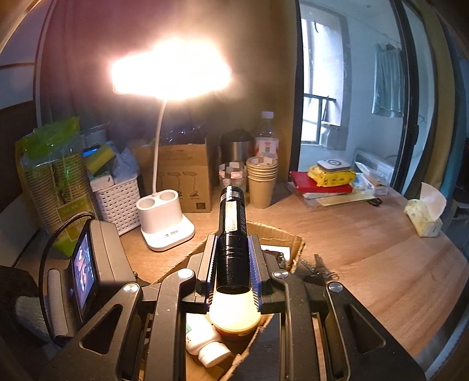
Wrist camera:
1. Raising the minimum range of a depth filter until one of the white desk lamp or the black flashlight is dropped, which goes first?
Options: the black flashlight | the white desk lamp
the black flashlight
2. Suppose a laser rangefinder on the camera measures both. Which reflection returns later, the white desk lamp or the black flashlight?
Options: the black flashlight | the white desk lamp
the white desk lamp
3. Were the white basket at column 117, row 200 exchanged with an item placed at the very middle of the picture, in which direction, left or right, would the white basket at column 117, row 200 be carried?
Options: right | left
right
